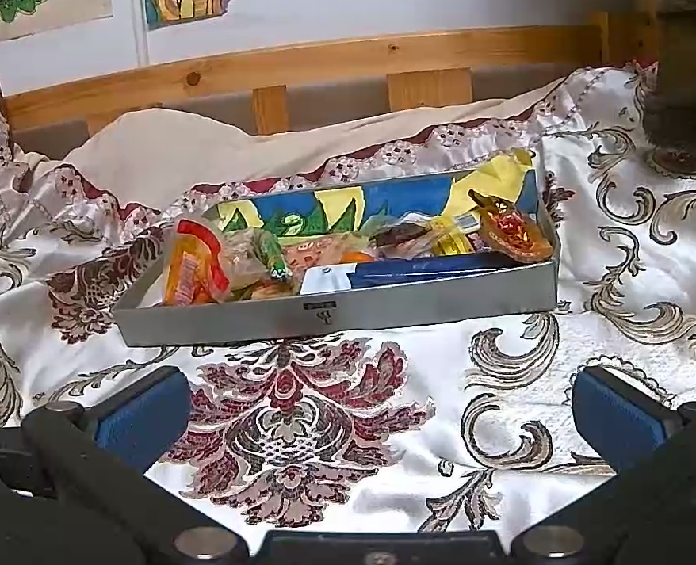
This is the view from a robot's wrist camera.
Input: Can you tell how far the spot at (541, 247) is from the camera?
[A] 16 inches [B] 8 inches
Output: A
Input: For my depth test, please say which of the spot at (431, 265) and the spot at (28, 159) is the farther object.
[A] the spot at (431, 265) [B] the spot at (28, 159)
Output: B
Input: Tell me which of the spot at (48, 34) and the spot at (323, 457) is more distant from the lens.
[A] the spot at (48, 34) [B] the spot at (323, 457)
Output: A
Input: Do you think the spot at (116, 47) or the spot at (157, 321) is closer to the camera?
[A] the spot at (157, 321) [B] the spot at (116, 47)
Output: A
